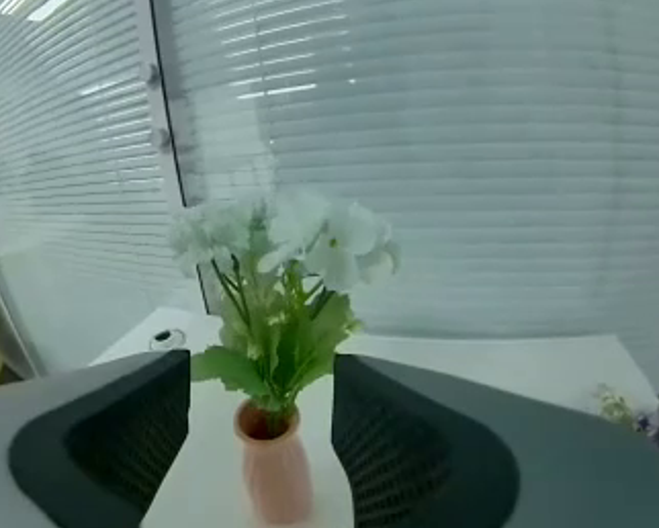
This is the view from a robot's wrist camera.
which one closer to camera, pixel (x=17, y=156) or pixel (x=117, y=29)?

pixel (x=117, y=29)

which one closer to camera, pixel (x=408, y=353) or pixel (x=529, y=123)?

pixel (x=529, y=123)

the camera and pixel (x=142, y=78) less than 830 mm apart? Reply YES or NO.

YES

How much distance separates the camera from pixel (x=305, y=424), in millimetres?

362

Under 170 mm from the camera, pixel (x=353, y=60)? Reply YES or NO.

NO

